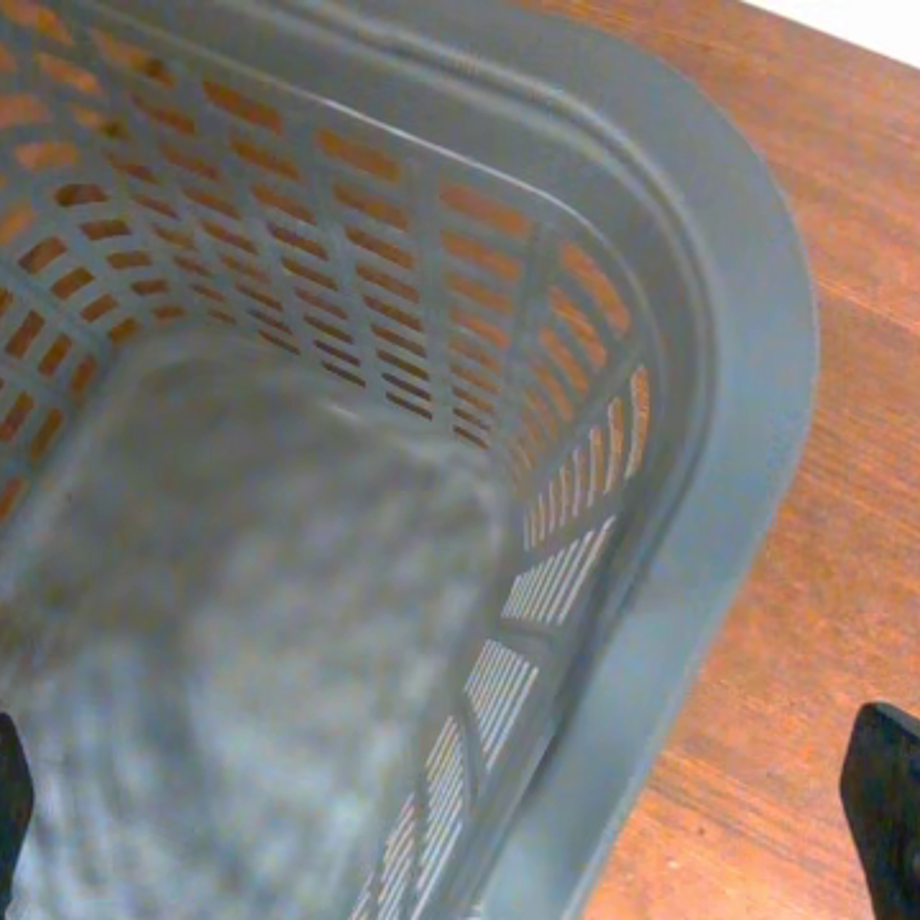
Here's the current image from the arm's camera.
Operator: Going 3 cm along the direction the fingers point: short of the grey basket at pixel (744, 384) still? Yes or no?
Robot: Yes
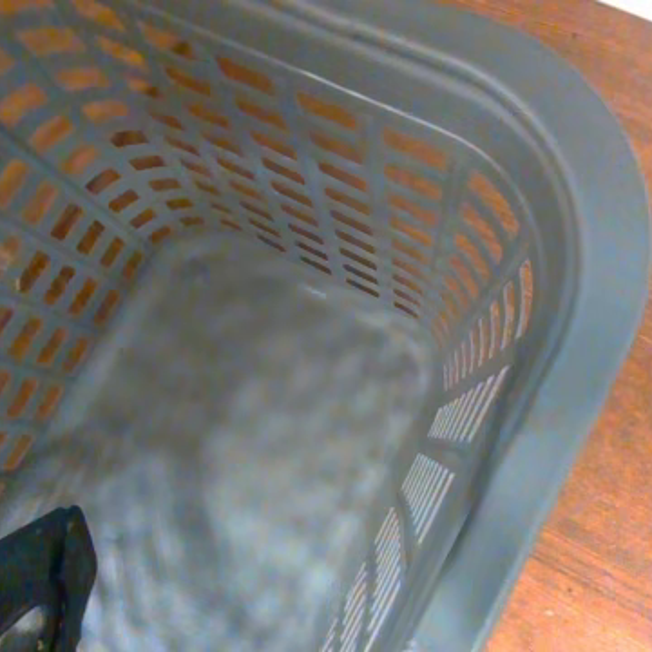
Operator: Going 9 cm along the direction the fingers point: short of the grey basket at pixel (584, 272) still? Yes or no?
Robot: No
